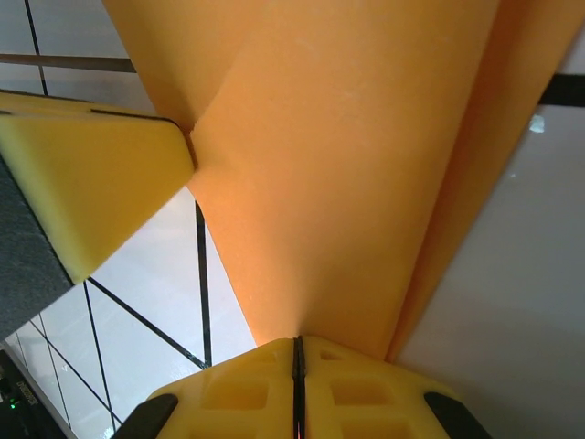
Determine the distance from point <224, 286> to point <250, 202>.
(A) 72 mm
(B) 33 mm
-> (B)
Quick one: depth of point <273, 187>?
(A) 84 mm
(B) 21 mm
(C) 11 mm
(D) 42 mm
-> (A)
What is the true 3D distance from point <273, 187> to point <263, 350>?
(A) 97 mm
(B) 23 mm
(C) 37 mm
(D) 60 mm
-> (C)
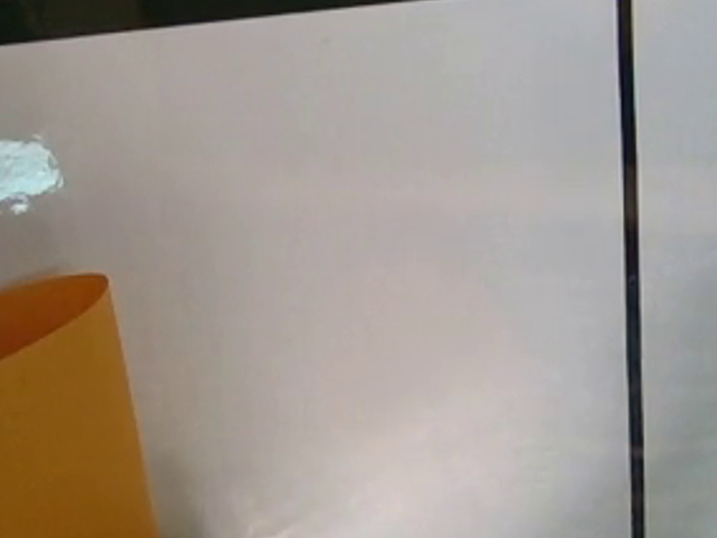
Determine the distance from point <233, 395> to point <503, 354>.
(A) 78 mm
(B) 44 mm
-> (B)
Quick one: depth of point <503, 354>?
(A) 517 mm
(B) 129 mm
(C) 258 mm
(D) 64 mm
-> (B)
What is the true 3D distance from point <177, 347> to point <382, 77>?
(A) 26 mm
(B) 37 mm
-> (B)
